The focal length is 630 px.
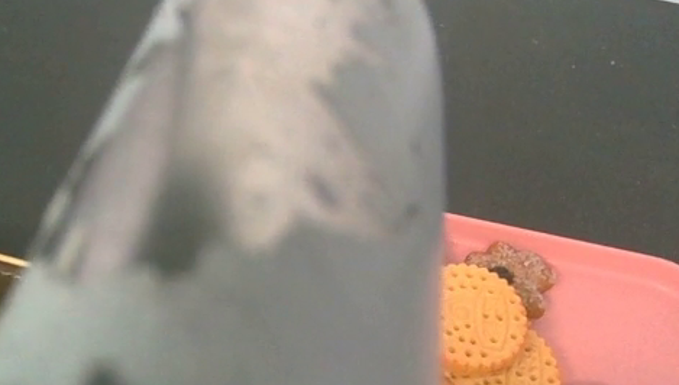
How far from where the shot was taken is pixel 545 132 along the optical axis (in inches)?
14.26

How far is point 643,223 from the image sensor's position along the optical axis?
32.5 centimetres

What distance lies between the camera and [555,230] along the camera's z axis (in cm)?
31.8

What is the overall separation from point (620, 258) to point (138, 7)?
0.34 m

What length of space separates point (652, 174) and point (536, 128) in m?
0.06

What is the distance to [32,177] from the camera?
32.3cm

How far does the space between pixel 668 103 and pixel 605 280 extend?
0.467 feet

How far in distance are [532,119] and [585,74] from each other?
0.06 meters

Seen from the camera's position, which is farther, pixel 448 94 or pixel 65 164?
pixel 448 94

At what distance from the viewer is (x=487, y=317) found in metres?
0.26

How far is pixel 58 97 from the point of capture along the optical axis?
1.192ft

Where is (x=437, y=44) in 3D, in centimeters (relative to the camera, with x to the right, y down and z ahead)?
(6.2, -9.5, 40.7)

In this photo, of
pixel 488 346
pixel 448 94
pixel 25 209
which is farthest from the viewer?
pixel 448 94

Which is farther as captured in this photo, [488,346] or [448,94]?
[448,94]

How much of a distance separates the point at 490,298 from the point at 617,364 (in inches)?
2.38

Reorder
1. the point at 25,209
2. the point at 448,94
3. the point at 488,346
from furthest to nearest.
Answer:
the point at 448,94, the point at 25,209, the point at 488,346

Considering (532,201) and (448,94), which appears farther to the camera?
(448,94)

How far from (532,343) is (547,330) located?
2.1 centimetres

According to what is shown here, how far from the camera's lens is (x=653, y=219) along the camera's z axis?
0.33 meters

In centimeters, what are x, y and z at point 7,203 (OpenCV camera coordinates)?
(-17.4, 0.6, 31.2)

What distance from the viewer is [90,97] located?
1.196 ft

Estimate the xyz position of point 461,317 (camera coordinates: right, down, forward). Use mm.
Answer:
(47, 49, 257)

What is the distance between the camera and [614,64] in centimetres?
40.3
